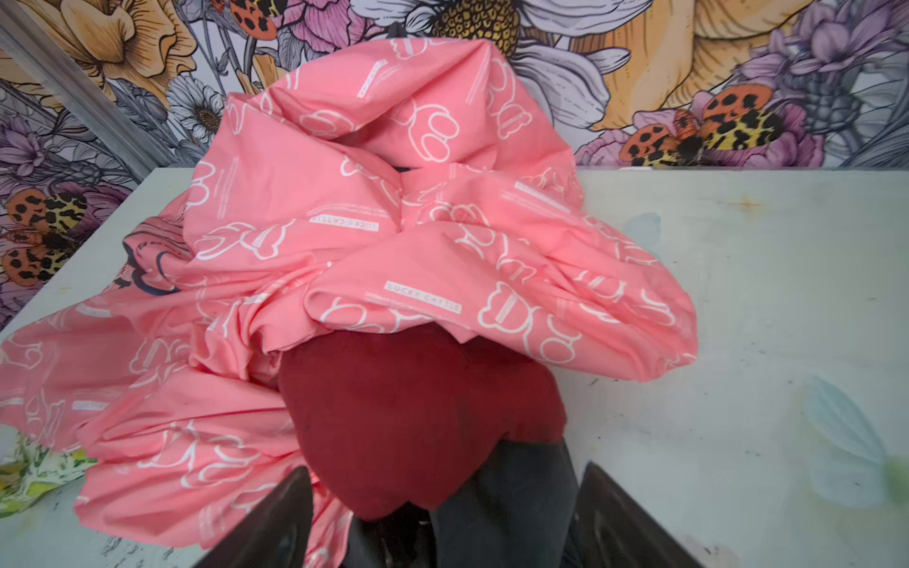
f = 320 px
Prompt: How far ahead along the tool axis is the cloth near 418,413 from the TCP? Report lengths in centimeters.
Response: Projected onto the approach axis, the distance from the fingertips to the cloth near 418,413 comes to 5.5 centimeters.

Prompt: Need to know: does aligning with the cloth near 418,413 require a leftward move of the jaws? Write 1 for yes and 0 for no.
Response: 1

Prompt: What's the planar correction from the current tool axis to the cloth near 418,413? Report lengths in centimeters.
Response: The alignment correction needed for the cloth near 418,413 in the gripper's frame is 1.2 centimeters left and 3.0 centimeters down.

